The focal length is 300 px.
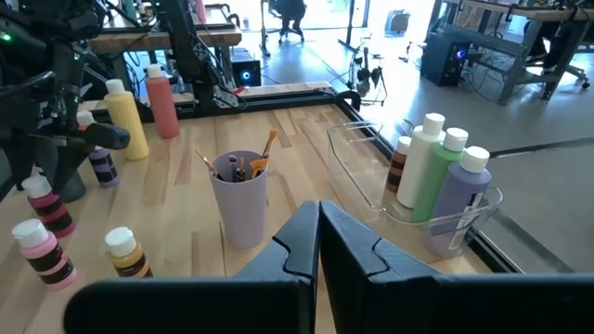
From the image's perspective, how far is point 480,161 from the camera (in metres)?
0.351

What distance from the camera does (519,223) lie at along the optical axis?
63.41 inches

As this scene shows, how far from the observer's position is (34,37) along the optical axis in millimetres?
367

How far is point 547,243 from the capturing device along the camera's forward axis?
149.8cm

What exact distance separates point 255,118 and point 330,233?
73.6cm

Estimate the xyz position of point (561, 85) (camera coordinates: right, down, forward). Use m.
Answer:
(2.952, -0.872, 3.279)

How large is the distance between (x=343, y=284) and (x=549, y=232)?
2.016m

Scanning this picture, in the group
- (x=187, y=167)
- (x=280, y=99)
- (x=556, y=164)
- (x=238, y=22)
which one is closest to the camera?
(x=187, y=167)

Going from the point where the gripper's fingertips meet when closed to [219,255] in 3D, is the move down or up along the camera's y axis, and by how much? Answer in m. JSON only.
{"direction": "down", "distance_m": 0.112}

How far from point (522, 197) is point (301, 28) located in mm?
3971

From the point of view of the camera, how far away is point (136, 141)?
2.001ft

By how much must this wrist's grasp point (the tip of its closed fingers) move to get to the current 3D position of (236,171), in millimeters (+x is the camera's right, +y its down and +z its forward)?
(-87, -10, 282)

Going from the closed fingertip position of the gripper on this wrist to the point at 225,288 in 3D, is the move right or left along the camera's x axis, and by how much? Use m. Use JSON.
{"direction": "left", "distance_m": 0.019}

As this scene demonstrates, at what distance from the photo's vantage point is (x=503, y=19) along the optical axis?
3.215m

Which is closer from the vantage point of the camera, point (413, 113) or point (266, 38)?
point (413, 113)

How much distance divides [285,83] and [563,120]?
2575 mm

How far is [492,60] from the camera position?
3.121 metres

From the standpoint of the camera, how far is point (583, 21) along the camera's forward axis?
2.578 metres

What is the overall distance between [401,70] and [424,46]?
0.362 m

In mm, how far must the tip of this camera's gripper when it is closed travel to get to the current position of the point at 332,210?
15

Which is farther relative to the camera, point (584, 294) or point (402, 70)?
point (402, 70)

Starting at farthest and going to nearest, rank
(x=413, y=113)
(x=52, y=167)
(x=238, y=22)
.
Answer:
1. (x=413, y=113)
2. (x=238, y=22)
3. (x=52, y=167)

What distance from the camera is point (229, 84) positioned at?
884 mm

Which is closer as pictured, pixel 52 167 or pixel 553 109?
pixel 52 167

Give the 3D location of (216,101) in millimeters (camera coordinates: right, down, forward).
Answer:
(-212, -170, 810)

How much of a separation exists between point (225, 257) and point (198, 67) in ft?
1.551

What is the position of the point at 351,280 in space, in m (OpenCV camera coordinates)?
(0.013, 0.027, 0.069)
